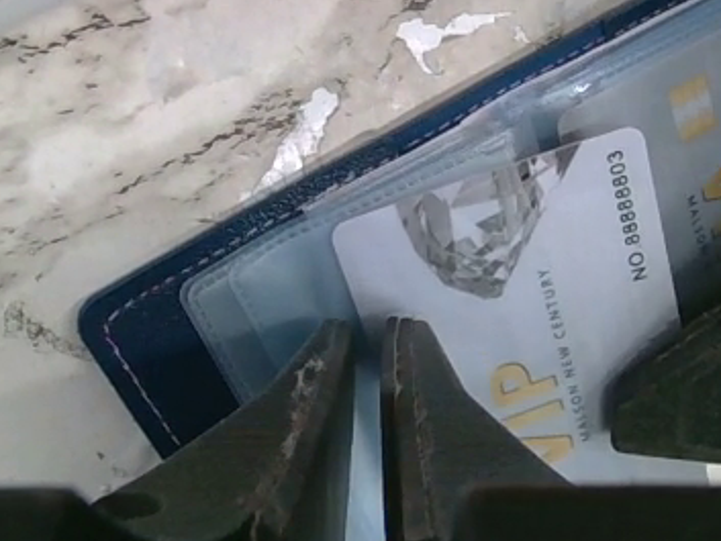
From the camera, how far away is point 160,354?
14.5cm

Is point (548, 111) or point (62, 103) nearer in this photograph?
point (62, 103)

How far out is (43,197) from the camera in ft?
0.43

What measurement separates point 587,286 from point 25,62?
0.10 m

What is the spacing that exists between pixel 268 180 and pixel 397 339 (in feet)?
0.11

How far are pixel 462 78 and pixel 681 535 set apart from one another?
4.95 inches

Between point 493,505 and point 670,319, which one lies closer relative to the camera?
point 493,505

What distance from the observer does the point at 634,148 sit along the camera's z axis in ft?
0.51

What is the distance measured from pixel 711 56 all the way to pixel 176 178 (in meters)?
0.10

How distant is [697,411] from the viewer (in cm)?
15.6

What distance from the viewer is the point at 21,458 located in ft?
0.47

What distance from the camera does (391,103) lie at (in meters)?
0.15

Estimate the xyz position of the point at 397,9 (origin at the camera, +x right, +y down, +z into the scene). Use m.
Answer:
(0.006, -0.043, 0.142)

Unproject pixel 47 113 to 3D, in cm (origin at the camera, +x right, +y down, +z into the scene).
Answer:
(-4.5, -2.3, 12.9)

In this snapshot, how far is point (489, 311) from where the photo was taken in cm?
15.5

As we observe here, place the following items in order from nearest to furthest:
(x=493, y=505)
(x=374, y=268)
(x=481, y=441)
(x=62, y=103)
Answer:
(x=493, y=505) → (x=481, y=441) → (x=62, y=103) → (x=374, y=268)

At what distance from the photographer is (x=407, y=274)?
15.1 centimetres

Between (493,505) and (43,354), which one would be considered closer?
(493,505)

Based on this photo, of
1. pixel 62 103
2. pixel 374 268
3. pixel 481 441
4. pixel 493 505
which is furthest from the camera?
pixel 374 268

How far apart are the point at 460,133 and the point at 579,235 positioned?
28 millimetres

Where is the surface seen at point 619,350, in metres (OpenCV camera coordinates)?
(0.049, 0.015, 0.164)

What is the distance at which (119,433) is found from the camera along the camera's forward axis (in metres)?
0.15

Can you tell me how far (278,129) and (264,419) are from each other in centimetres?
5.8
